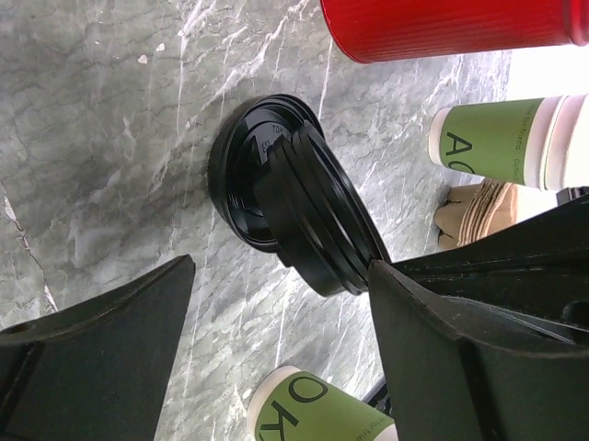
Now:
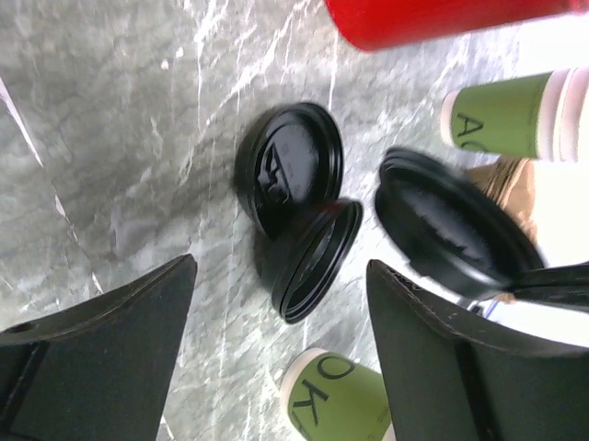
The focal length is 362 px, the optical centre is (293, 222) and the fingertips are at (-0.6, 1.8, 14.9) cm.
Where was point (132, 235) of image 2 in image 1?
[93, 244]
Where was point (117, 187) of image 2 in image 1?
[79, 191]
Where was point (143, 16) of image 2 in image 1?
[121, 3]
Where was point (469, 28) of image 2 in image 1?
[468, 47]
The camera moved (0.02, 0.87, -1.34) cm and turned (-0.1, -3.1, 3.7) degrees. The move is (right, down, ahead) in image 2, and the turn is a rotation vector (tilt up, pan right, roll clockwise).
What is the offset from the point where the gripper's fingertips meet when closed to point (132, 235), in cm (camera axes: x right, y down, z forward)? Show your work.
Same point in image 1: (93, 244)
Lens distortion: small
Corrected for the turn = (93, 244) rotated by (0.1, 3.1, -3.7) degrees = (120, 255)
Disparity in y = 255 - 235 = 20 px
Pixels from centre = 255 - 222 = 33 px
Depth = (focal length * move down - pixels from centre * move ahead) / disparity = (362 * 0.87 - 33 * (-1.34)) / 20 = (314.94 - (-44.22)) / 20 = 359.16 / 20 = 18.0 cm
Right of the camera = (x - centre x) * depth / focal length = (132 - 293) * 18.0 / 362 = -8.0 cm
Down from the camera = (y - centre y) * depth / focal length = (235 - 222) * 18.0 / 362 = 0.6 cm
From the fingertips = (right, down, depth) - fingertips = (-8.0, 0.6, 18.0) - (-0.6, 1.8, 14.9) = (-7.4, -1.2, 3.1) cm
If I closed now, would that point be between the fingertips? no
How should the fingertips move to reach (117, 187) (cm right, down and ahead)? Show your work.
Same point in image 1: (79, 191)
Lens distortion: small
Corrected for the turn = (79, 191) rotated by (0.1, 3.1, -3.7) degrees = (103, 204)
Disparity in y = 204 - 187 = 17 px
Pixels from centre = 204 - 222 = -18 px
Depth = (focal length * move down - pixels from centre * move ahead) / disparity = (362 * 0.87 - (-18) * (-1.34)) / 17 = (314.94 - 24.12) / 17 = 290.82 / 17 = 17.1 cm
Right of the camera = (x - centre x) * depth / focal length = (117 - 293) * 17.1 / 362 = -8.3 cm
Down from the camera = (y - centre y) * depth / focal length = (187 - 222) * 17.1 / 362 = -1.7 cm
From the fingertips = (right, down, depth) - fingertips = (-8.3, -1.7, 17.1) - (-0.6, 1.8, 14.9) = (-7.7, -3.5, 2.2) cm
If I closed now, would that point be between the fingertips? no
